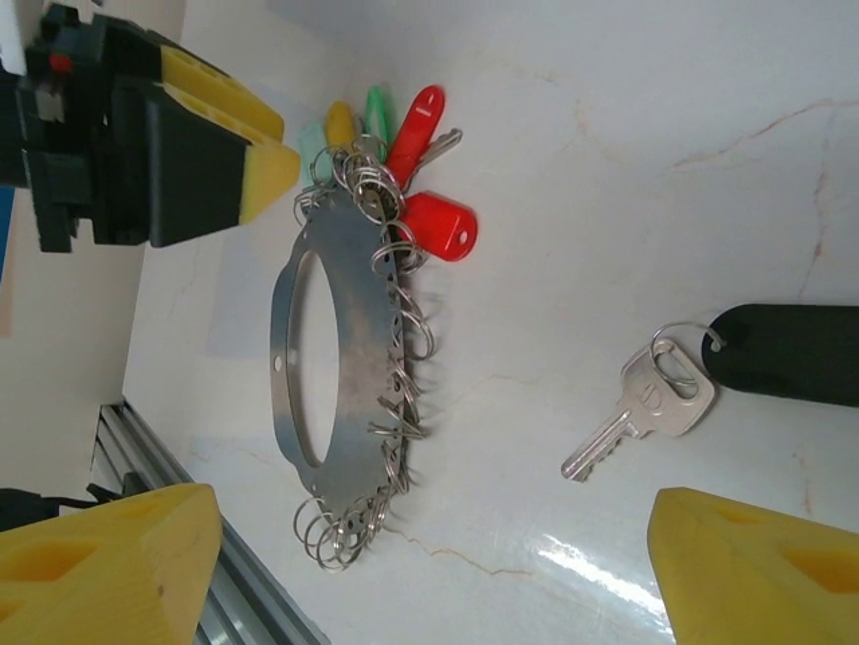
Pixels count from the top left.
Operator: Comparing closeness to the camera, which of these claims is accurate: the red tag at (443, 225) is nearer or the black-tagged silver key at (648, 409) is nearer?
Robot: the black-tagged silver key is nearer
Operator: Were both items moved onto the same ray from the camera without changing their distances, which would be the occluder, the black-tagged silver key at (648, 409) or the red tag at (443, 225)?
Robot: the black-tagged silver key
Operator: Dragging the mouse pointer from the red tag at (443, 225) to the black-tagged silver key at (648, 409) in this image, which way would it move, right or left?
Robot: right
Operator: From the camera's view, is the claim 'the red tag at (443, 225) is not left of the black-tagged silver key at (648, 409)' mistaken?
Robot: yes
